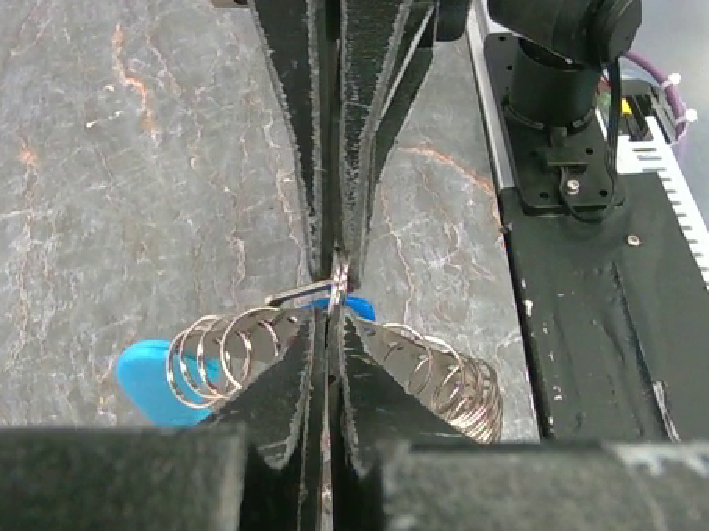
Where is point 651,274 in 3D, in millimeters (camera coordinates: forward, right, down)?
(389, 186, 5)

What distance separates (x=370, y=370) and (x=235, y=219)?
0.344m

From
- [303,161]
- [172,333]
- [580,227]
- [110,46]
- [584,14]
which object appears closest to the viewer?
[303,161]

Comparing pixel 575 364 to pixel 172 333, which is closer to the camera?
pixel 575 364

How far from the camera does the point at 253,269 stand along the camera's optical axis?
0.408 m

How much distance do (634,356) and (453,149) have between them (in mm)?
196

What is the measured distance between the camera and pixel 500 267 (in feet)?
1.313

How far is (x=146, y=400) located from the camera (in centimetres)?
19.4

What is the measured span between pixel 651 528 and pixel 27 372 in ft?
1.332

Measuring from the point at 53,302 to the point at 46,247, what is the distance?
0.049 m

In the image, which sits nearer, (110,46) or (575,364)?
(575,364)

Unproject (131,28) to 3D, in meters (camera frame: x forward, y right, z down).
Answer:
(0.579, -0.217, -0.230)

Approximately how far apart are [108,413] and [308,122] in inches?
10.95

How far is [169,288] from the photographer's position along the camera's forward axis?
15.82 inches

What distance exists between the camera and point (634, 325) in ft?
1.210

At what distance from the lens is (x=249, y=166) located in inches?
18.26

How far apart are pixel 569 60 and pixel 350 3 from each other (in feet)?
0.972

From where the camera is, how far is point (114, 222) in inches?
17.21

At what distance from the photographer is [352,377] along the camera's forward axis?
0.333ft

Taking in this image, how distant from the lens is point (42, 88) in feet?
1.749

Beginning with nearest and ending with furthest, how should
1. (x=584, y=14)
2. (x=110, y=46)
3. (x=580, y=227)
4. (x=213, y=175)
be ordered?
(x=584, y=14) < (x=580, y=227) < (x=213, y=175) < (x=110, y=46)

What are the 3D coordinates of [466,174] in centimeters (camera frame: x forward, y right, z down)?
(44.8, 8.1, -6.7)

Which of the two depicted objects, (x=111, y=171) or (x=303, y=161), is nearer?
(x=303, y=161)
